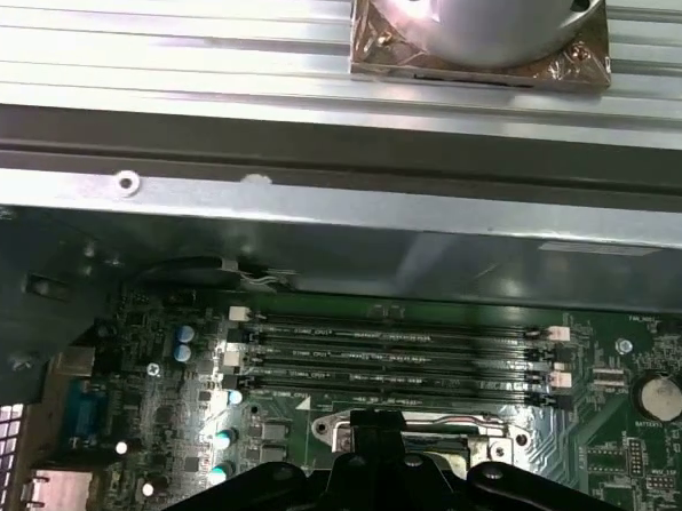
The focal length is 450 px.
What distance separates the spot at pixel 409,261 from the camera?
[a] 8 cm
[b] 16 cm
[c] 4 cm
[b] 16 cm
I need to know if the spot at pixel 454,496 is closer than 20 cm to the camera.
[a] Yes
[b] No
[a] Yes
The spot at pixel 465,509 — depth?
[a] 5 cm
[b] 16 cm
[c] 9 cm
[c] 9 cm
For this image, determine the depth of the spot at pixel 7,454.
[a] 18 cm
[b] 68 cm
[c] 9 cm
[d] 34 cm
[a] 18 cm
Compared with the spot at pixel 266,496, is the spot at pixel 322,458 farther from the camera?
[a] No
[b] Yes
[b] Yes
